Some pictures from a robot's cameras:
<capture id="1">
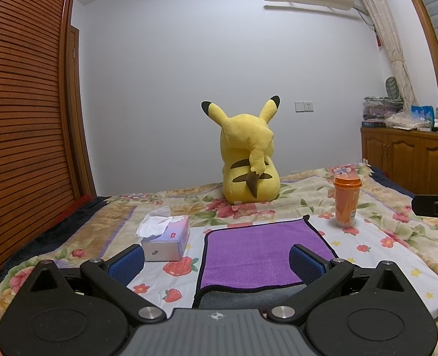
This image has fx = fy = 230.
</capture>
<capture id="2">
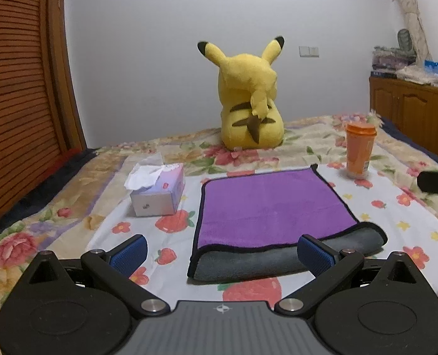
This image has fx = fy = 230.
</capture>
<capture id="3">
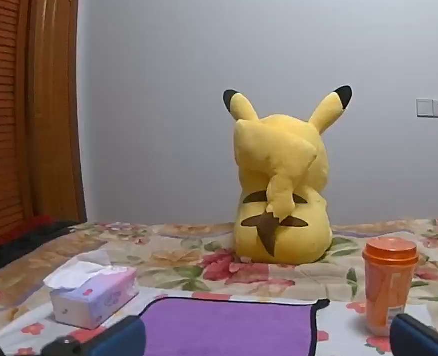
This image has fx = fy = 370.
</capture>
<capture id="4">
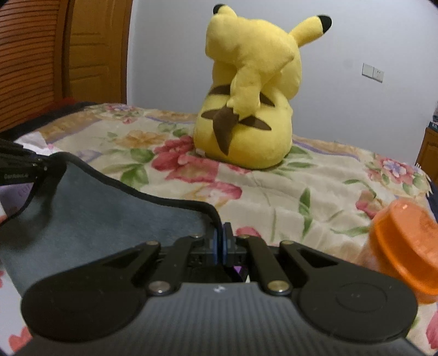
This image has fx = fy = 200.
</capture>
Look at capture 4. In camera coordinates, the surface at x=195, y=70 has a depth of 137 centimetres.
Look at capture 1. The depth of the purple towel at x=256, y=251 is 49 centimetres.
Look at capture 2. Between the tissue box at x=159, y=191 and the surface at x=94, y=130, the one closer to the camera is the tissue box at x=159, y=191.
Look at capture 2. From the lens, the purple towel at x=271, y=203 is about 46 centimetres away.
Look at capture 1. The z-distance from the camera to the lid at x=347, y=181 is 52 centimetres.
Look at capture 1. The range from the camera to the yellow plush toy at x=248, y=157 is 87 centimetres.
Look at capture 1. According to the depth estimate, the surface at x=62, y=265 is 45 centimetres from the camera.
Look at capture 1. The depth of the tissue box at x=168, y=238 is 49 centimetres.
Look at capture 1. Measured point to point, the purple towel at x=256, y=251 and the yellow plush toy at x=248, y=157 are 45 centimetres apart.
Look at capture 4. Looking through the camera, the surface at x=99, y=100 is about 137 centimetres away.
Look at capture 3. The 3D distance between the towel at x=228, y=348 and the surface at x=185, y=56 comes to 173 centimetres.
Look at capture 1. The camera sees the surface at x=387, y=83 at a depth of 163 centimetres.
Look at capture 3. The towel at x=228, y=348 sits 47 centimetres from the camera.
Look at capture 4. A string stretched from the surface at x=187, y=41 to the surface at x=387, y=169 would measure 151 centimetres.
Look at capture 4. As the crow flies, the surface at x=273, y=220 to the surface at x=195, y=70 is 141 centimetres.
